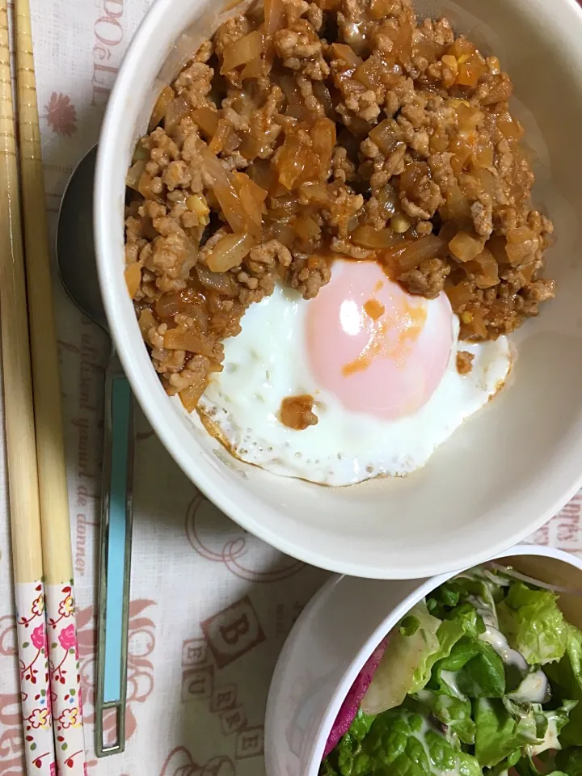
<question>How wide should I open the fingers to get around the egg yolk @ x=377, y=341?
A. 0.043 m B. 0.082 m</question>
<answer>A.</answer>
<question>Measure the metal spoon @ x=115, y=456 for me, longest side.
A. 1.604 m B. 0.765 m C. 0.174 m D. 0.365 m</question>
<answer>C.</answer>
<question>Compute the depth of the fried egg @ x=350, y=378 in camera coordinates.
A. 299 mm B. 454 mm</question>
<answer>A.</answer>
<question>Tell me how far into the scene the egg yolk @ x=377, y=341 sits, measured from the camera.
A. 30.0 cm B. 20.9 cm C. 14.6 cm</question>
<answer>A.</answer>
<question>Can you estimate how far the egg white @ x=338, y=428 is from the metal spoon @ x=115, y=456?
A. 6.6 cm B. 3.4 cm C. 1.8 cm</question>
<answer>A.</answer>
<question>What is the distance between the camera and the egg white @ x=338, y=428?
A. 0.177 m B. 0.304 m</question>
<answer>B.</answer>
